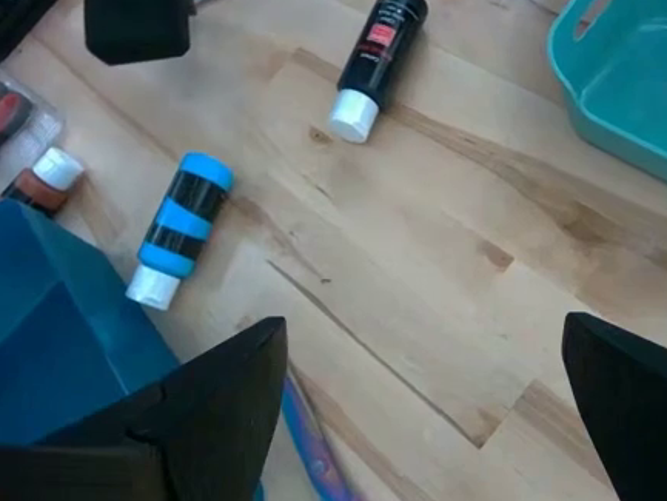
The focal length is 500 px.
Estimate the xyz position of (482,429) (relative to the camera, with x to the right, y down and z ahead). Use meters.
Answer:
(0.072, 0.086, 0.235)

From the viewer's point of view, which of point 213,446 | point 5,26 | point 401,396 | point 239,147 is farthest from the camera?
point 5,26

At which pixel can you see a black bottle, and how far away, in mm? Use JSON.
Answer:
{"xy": [373, 60], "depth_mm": 301}

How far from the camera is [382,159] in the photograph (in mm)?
310

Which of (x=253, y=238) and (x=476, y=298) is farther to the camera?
(x=253, y=238)

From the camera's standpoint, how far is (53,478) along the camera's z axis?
44mm

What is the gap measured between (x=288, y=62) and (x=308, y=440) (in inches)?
10.20

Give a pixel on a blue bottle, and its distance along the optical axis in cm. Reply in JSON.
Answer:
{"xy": [179, 227], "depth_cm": 32.1}

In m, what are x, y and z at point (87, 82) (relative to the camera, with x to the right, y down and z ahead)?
(-0.214, -0.147, 0.465)

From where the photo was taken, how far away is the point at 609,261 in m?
0.235

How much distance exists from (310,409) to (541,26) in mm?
263

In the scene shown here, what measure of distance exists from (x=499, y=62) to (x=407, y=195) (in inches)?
3.95

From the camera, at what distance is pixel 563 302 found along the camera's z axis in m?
0.238

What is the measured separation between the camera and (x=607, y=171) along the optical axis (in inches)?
9.81

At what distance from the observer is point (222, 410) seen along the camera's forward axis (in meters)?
0.074

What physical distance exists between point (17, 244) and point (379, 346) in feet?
0.825

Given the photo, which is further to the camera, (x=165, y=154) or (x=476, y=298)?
(x=165, y=154)

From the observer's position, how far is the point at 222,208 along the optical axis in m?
0.350

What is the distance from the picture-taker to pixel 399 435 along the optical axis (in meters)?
0.251
